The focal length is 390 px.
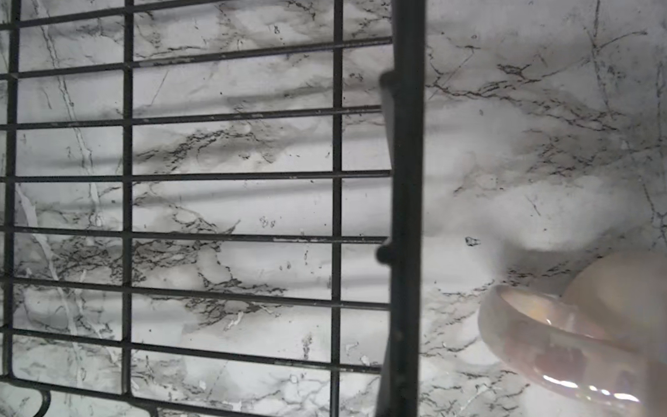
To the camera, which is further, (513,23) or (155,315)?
(155,315)

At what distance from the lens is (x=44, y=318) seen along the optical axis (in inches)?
11.16

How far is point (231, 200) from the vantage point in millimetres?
248

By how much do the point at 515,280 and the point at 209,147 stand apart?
0.19 m

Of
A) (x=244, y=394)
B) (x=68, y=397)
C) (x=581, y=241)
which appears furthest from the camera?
(x=68, y=397)

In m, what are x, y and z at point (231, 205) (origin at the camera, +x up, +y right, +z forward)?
(0.001, -0.059, 0.248)

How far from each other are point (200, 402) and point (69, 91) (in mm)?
201

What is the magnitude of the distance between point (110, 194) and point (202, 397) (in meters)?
0.13

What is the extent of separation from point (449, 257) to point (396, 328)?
162 millimetres

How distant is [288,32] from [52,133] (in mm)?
167

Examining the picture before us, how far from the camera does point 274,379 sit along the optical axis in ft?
0.78

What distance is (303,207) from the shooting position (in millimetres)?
236

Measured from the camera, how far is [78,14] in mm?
280

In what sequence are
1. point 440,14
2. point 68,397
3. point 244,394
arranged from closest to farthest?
point 440,14 → point 244,394 → point 68,397

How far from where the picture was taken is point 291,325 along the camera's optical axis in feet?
0.78

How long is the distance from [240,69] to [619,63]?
0.21m

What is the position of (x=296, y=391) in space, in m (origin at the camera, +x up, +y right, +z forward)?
(-0.102, -0.021, 0.235)

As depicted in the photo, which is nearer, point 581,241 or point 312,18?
point 581,241

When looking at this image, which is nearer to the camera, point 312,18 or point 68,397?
point 312,18

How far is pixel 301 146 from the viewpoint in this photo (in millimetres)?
238

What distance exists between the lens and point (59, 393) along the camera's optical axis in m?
0.28

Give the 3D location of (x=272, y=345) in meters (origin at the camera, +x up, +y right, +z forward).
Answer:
(-0.077, -0.035, 0.239)

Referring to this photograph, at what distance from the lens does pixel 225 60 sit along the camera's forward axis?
253 mm
